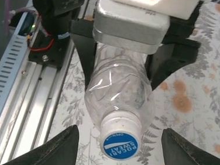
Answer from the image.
Order pixel [170, 153] and pixel [139, 111] by distance to the camera: which is closest? Pixel [170, 153]
I need the depth offset of pixel [215, 85] relative to pixel [32, 122], please. I need it in meters. About 0.108 m
Find the distance between pixel [212, 120] and the camera. I need it in meters. About 0.485 m
